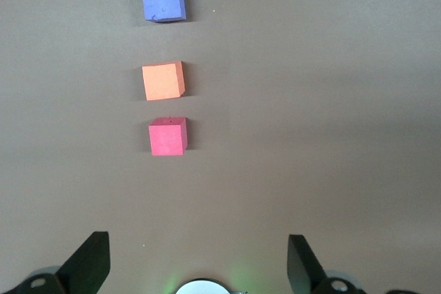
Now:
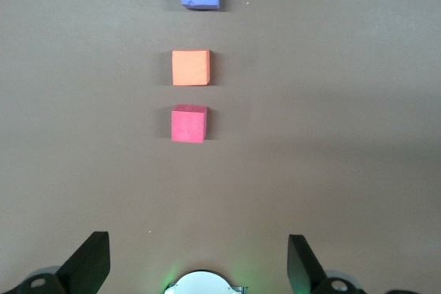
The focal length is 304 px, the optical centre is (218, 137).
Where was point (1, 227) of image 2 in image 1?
out of view
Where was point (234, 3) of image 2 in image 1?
[200, 12]
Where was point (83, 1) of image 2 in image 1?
[52, 25]
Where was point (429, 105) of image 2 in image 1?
[410, 95]
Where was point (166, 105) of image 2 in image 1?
[145, 119]
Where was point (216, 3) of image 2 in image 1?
[181, 14]
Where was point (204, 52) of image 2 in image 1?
[173, 65]
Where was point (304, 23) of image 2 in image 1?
[273, 25]
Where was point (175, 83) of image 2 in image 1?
[148, 98]
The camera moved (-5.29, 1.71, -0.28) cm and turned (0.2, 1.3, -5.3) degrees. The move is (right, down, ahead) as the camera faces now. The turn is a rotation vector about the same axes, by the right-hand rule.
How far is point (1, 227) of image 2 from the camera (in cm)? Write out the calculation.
Match in image 1: out of view, so can't triangulate
Depth by eye: about 71.7 cm
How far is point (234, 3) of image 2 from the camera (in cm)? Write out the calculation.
Match in image 1: (200, 12)
Lens distortion: small
Corrected for the turn = (200, 12) rotated by (-0.2, -1.3, 5.3) degrees = (205, 12)
Parallax in x = 205 - 234 = -29 px
Pixels from centre = 205 - 218 = -13 px
Depth = (focal length * move right - pixels from centre * move ahead) / parallax = (304 * (-5.29) - (-13) * (-0.28)) / (-29) = (-1608.16 - 3.64) / (-29) = -1611.8 / (-29) = 55.6 cm
